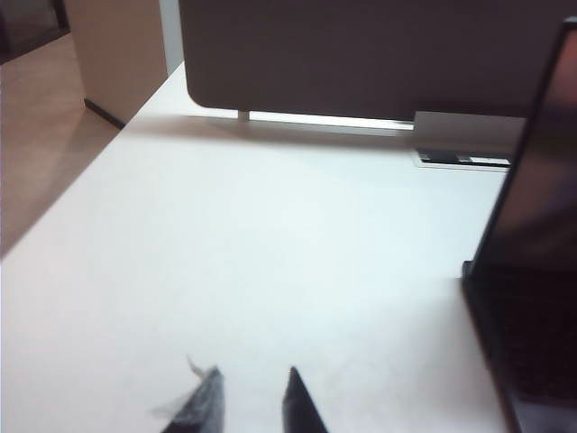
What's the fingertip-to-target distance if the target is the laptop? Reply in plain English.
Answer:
The laptop sits 40.3 cm from the gripper's fingertips.
